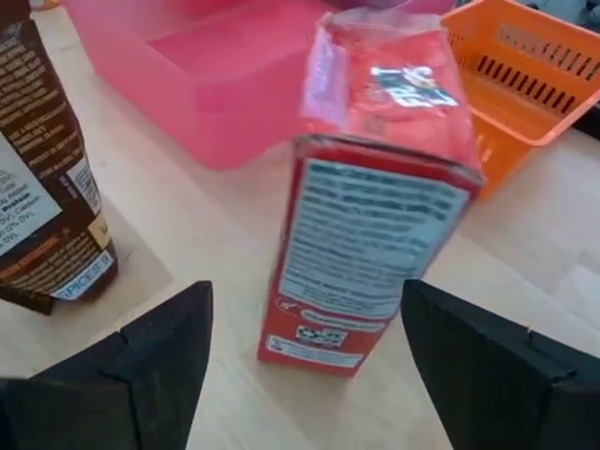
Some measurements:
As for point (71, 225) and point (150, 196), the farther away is point (150, 196).
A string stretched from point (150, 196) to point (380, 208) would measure 6.8 in.
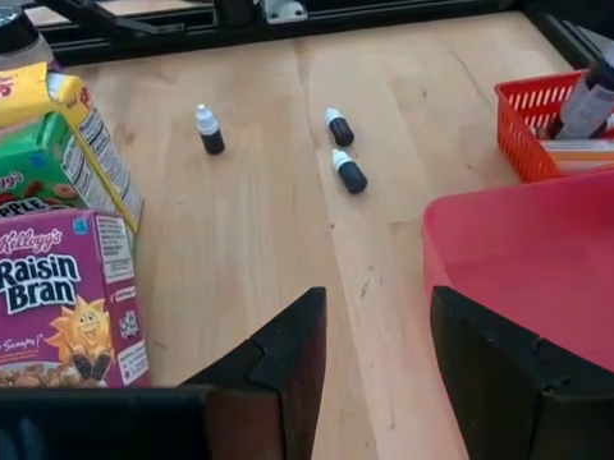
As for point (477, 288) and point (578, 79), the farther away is point (578, 79).
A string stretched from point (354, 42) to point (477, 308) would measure 19.1 in.
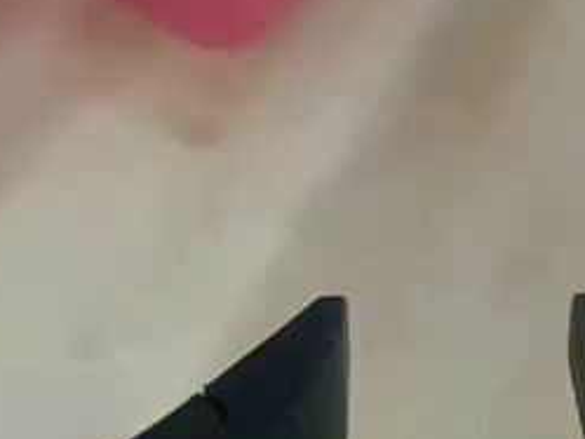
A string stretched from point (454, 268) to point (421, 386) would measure 1.9 in.
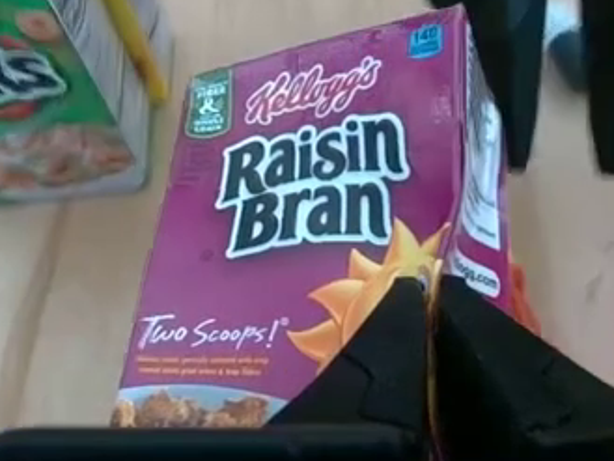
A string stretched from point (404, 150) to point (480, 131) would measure 0.7 in.
